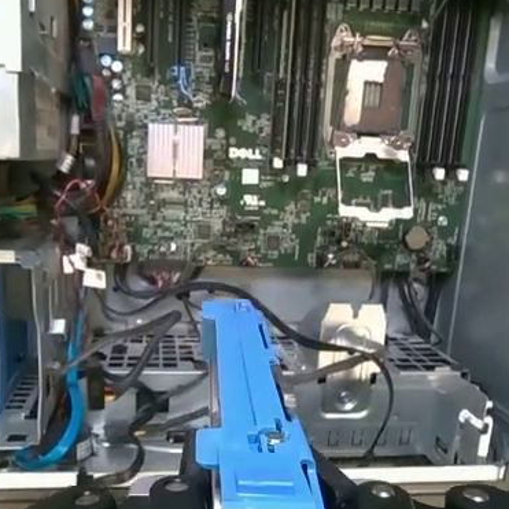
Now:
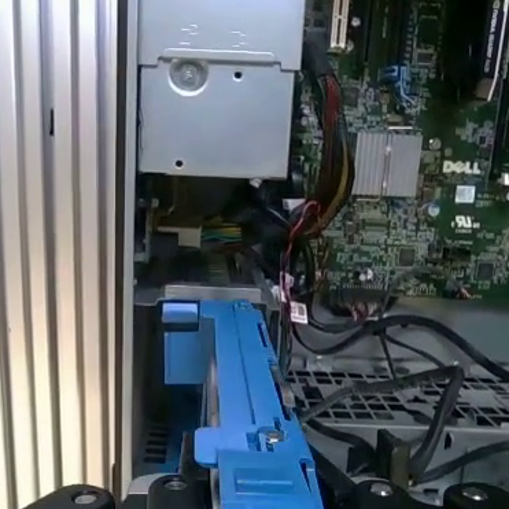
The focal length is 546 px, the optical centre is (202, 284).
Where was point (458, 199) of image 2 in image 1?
[245, 181]
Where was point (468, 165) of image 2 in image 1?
[251, 151]
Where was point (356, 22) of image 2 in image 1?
[140, 29]
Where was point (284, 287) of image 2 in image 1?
[80, 256]
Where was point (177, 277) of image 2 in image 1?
out of view
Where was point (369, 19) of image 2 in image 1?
[152, 26]
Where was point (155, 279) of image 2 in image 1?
out of view
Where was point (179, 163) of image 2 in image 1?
out of view
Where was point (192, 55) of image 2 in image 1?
out of view
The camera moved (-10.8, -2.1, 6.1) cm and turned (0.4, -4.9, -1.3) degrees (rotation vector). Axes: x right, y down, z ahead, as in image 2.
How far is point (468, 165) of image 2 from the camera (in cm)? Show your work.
In image 1: (251, 151)
Lens distortion: small
Without the rotation = (251, 151) rotated by (-0.4, 4.9, 1.3) degrees = (301, 155)
Parallax in x = 301 - 468 = -167 px
Pixels from centre = 301 - 202 = 99 px
Depth = (focal length * move right - pixels from centre * move ahead) / parallax = (546 * (-10.8) - 99 * 6.1) / (-167) = (-5896.8 - 603.9) / (-167) = -6500.7 / (-167) = 38.9 cm
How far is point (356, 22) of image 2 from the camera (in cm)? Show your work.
In image 1: (140, 29)
Lens distortion: small
Without the rotation = (140, 29) rotated by (-0.4, 4.9, 1.3) degrees = (193, 34)
Parallax in x = 193 - 356 = -163 px
Pixels from centre = 193 - 202 = -9 px
Depth = (focal length * move right - pixels from centre * move ahead) / parallax = (546 * (-10.8) - (-9) * 6.1) / (-163) = (-5896.8 - (-54.9)) / (-163) = -5841.9 / (-163) = 35.8 cm
